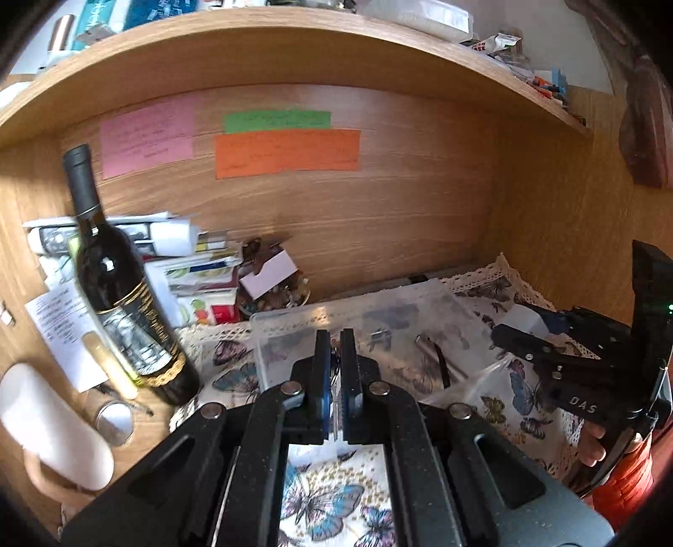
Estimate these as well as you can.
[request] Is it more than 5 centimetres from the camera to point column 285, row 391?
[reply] yes
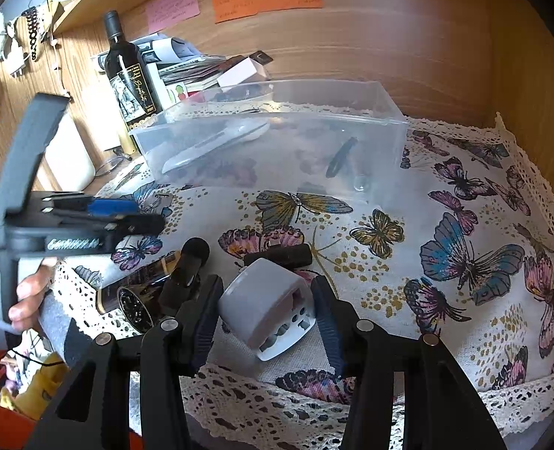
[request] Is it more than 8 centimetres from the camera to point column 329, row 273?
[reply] yes
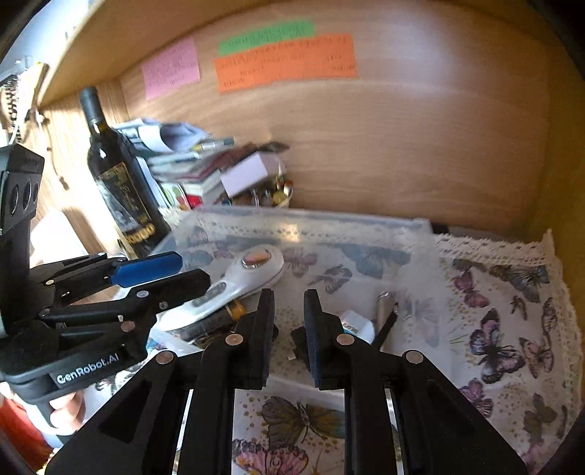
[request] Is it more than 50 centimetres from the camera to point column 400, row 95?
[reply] no
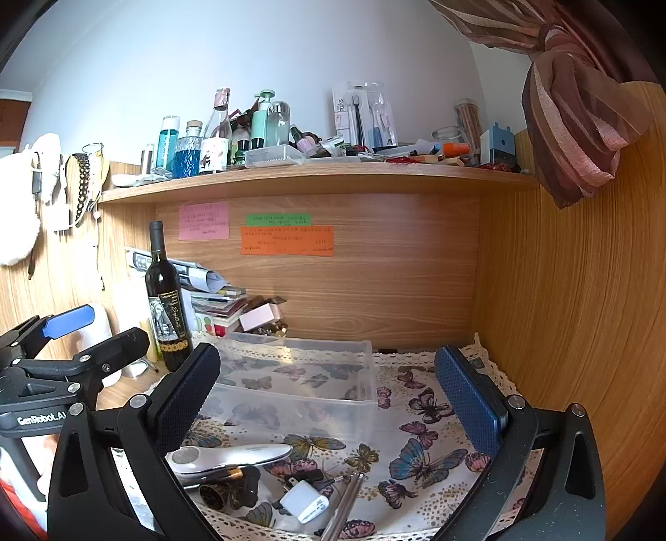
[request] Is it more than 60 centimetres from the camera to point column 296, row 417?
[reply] no
